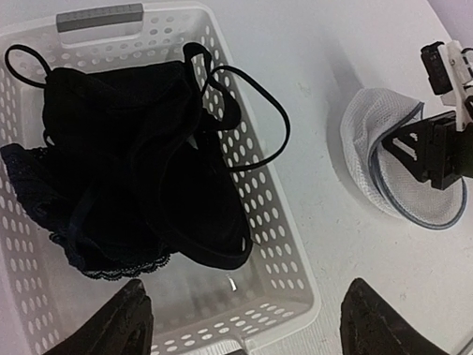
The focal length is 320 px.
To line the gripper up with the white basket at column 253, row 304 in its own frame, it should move 0.003 m to the right and 0.168 m down.
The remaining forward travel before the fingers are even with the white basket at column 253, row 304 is 0.111 m.
